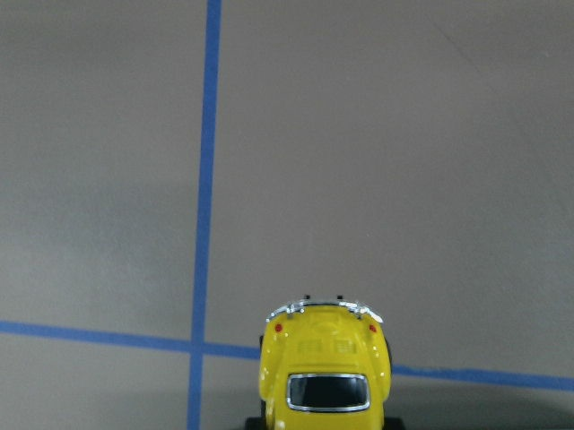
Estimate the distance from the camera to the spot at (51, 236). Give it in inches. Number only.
12.8

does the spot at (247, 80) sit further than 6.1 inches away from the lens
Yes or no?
Yes

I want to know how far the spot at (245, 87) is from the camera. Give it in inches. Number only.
11.7

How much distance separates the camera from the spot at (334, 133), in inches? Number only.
11.6

